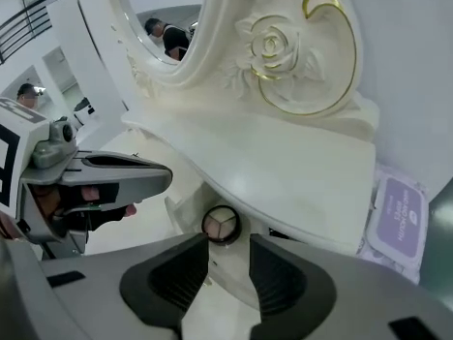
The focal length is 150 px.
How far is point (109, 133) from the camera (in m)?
1.085
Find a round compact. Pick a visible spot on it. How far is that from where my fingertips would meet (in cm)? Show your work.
Where the fingertips would meet: at (220, 232), depth ≈ 10.7 cm
Round compact: at (222, 226), depth ≈ 16.8 cm
Ahead = object depth − fingertip depth = 16.8 − 10.7 = 6.1 cm
Right of the fingertips ≈ -0.2 cm
Down from the fingertips ≈ 2.3 cm
Total distance = √(ahead² + right² + down²) = √(6.1² + (-0.2)² + 2.3²) = 6.5 cm
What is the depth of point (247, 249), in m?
0.157
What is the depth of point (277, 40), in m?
0.113
